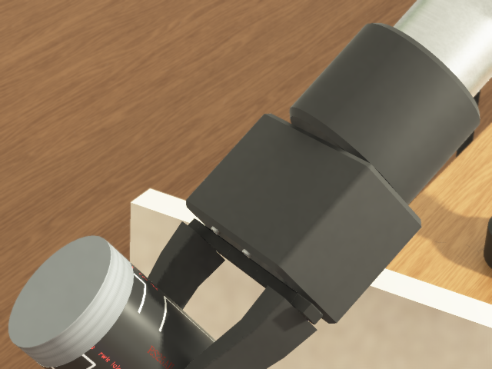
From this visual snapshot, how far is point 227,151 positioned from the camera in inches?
110.72

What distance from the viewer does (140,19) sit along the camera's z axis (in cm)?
340.1

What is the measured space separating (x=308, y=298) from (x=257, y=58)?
265.8 cm

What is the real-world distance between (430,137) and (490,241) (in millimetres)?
509

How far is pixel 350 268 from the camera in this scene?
59.9 centimetres

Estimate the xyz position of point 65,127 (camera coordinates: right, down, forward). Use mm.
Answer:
(-375, -119, 2866)

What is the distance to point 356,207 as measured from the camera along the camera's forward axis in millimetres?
591

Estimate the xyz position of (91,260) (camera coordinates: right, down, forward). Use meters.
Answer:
(-0.067, 0.033, 0.596)

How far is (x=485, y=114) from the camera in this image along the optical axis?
9.942 ft

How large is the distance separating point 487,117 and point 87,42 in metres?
0.95

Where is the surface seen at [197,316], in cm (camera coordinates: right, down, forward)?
(-2.8, 7.7, 80.2)

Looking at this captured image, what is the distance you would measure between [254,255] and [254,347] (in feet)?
0.13

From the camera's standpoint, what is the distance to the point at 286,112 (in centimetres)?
298.5

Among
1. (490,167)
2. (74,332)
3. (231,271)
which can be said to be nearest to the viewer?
(74,332)

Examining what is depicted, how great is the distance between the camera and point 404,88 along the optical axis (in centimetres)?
61.1

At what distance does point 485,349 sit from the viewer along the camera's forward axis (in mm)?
708

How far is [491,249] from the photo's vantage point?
1107 millimetres

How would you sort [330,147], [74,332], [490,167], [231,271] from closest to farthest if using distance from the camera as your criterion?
[74,332]
[330,147]
[231,271]
[490,167]

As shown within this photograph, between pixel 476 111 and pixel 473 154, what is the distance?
0.68m

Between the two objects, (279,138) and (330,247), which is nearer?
(330,247)

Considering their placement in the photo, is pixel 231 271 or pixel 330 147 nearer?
pixel 330 147

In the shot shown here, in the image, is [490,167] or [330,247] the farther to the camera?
[490,167]

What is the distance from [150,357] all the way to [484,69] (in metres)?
0.20
